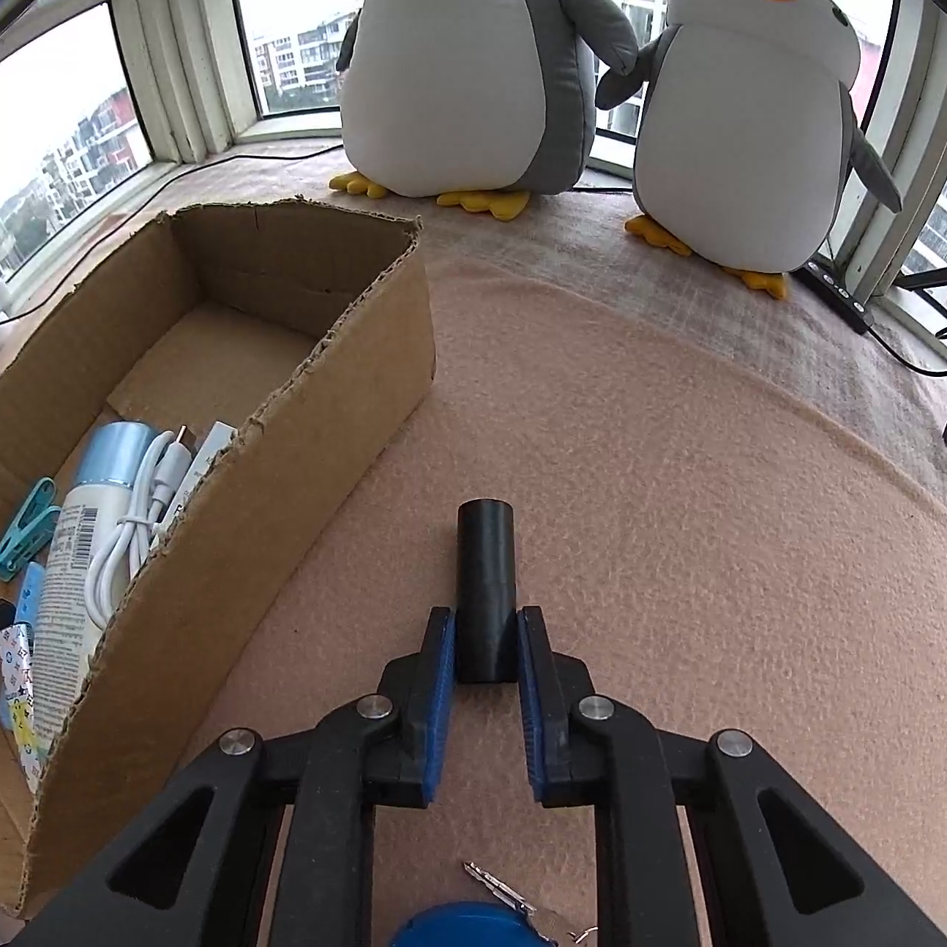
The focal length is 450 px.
Would a 0.03 metres slot accommodate the black cylinder widthwise? Yes or no? -> Yes.
Identify whichever of the cardboard box and the blue cap at <114, 453> lies farther from the camera. -> That's the cardboard box.
how long is the black cylinder
(in m) No need to be exact. -> 0.05 metres or so.
I want to know how far the blue cap at <114, 453> is from the cardboard box at <277, 320>. (in m) No need to be exact. -> Roughly 0.10 metres in a straight line.
